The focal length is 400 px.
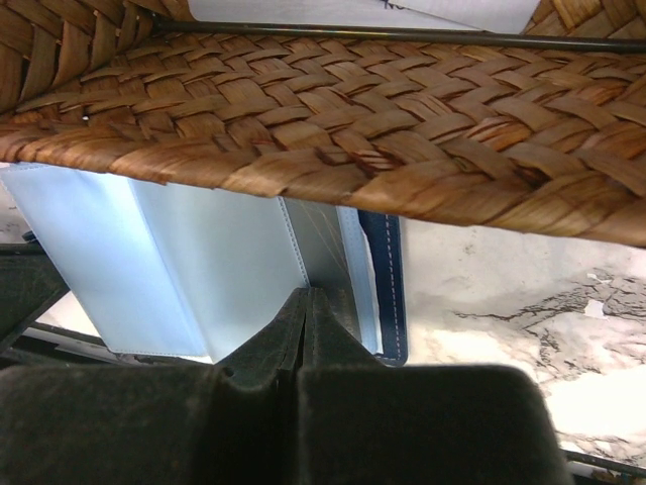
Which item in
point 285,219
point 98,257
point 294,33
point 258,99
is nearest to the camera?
point 258,99

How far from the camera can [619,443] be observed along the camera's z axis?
0.15 meters

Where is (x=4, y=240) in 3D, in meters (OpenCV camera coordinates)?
(-0.162, -0.002, 0.198)

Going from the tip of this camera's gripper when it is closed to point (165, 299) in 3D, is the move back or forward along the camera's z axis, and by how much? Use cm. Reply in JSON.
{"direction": "forward", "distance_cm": 2.0}

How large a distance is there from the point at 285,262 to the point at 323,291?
0.058 ft

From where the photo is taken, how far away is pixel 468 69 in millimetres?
89

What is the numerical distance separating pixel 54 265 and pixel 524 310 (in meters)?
0.19

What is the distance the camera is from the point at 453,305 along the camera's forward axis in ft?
0.48

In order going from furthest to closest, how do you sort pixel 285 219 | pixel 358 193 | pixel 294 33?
1. pixel 285 219
2. pixel 294 33
3. pixel 358 193

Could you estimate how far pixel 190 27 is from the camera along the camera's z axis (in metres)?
0.12

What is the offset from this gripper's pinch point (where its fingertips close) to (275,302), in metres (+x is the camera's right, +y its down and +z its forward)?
(-0.014, 0.003, 0.009)

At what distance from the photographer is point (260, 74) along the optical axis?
91 millimetres

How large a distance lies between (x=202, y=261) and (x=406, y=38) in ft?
0.34

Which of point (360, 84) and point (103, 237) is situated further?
point (103, 237)

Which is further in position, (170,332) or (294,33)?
(170,332)

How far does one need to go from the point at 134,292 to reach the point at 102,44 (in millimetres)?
104

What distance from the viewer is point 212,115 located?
69mm

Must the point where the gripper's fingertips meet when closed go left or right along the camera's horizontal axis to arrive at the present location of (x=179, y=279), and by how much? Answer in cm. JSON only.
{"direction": "left", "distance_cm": 5.4}

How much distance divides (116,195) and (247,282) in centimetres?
5.8

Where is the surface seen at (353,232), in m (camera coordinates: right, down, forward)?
(0.010, -0.004, 0.135)

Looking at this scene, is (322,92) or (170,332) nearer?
(322,92)

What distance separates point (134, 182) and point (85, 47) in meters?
0.05

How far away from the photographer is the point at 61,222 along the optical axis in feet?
0.52

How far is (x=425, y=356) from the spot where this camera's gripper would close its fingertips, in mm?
54

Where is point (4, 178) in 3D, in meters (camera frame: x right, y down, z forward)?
(-0.124, -0.026, 0.151)

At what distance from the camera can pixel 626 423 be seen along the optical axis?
15.0 centimetres

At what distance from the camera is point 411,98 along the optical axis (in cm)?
7.6
